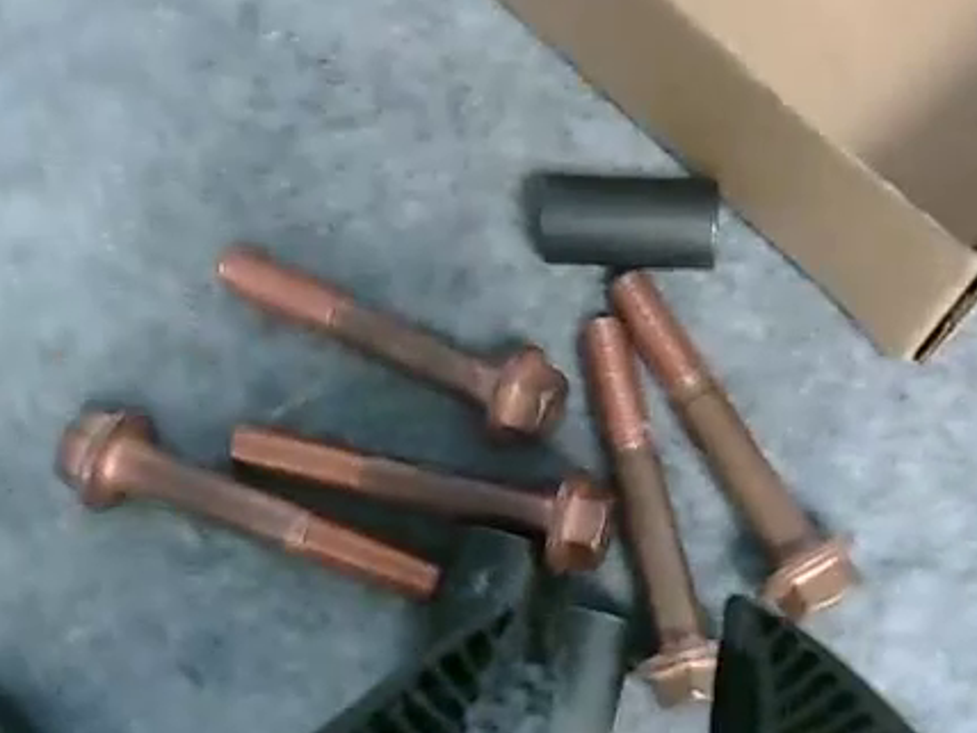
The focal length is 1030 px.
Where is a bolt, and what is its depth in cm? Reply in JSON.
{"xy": [521, 389], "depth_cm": 18.6}
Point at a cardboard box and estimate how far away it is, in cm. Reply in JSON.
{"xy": [907, 69], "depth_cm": 21.5}
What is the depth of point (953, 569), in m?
0.193
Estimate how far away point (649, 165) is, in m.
0.213
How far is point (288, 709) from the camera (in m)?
0.188
